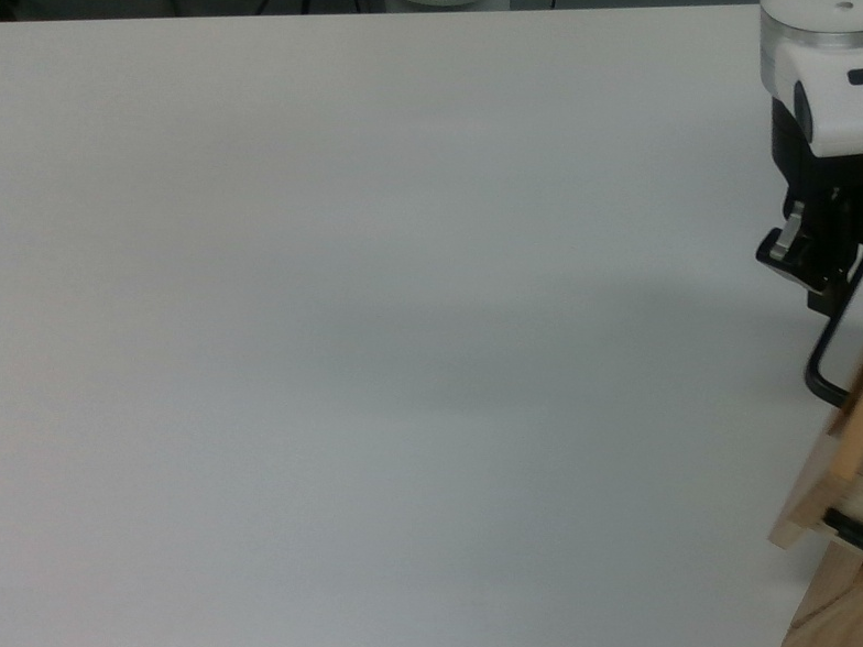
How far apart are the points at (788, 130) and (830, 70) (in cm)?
6.9
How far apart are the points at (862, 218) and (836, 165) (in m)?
0.077
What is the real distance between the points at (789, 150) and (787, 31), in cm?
7.8
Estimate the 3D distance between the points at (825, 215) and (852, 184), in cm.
3.3
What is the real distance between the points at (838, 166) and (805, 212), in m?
0.036
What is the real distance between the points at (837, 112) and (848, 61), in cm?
3.3
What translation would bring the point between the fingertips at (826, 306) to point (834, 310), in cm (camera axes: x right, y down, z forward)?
0.2, 0.4, -1.4
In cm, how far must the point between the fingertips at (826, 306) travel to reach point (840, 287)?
2.7
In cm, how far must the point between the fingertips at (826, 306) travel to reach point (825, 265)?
5.4
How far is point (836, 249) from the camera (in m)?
0.617
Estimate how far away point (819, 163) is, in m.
0.558
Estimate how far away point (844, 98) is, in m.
0.484
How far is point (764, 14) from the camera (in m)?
0.523
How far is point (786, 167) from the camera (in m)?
0.578
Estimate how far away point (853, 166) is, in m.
0.556
